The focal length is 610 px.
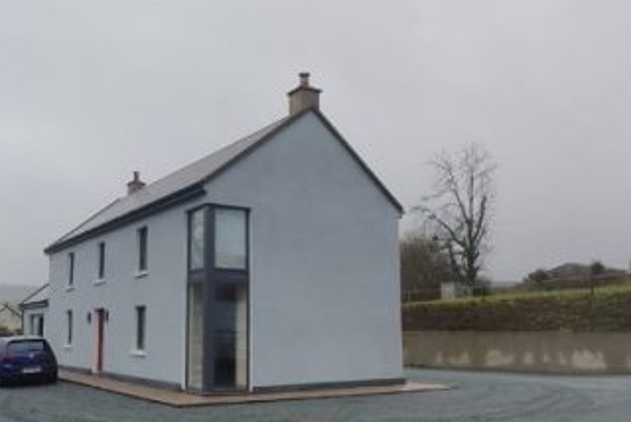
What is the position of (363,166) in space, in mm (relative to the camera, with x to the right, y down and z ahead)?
(1382, -1336, 19705)

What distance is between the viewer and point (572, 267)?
4146 cm

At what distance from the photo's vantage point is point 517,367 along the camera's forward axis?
26154mm

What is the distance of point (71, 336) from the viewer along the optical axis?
946 inches

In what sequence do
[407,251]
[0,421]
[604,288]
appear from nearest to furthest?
1. [0,421]
2. [604,288]
3. [407,251]

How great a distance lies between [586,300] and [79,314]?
19973mm

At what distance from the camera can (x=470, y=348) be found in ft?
92.9

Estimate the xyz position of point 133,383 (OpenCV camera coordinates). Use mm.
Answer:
(-5696, 5411, 18110)

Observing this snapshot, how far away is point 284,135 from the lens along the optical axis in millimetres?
18116

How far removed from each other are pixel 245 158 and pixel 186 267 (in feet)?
11.3

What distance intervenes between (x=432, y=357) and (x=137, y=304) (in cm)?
1629

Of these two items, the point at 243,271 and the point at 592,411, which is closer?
the point at 592,411

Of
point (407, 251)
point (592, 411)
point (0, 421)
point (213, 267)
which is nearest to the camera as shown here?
point (0, 421)

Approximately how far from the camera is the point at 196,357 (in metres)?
15.9

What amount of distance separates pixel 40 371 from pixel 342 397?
32.2ft

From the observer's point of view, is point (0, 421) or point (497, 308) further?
point (497, 308)

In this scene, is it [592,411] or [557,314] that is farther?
[557,314]

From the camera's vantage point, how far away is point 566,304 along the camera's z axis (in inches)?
1037

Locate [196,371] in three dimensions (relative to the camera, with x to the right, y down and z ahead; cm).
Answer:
(-320, 431, 1578)

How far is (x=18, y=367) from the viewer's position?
58.3ft

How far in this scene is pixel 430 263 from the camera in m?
44.7

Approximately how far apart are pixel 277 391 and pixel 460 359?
47.4ft

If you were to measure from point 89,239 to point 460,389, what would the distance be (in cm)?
1450
